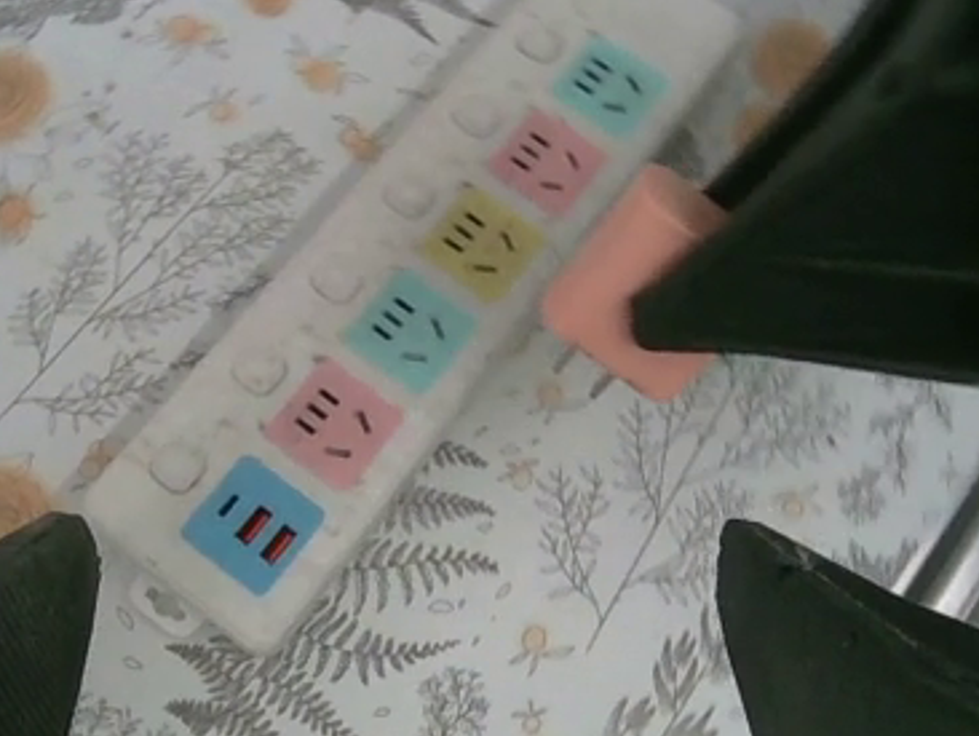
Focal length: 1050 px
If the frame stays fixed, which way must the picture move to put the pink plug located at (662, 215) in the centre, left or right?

Left.

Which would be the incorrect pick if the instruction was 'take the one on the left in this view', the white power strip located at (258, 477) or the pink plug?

The pink plug.

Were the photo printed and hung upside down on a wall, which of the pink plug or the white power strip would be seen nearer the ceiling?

The white power strip.

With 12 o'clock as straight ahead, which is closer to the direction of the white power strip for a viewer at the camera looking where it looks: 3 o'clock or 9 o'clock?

9 o'clock.

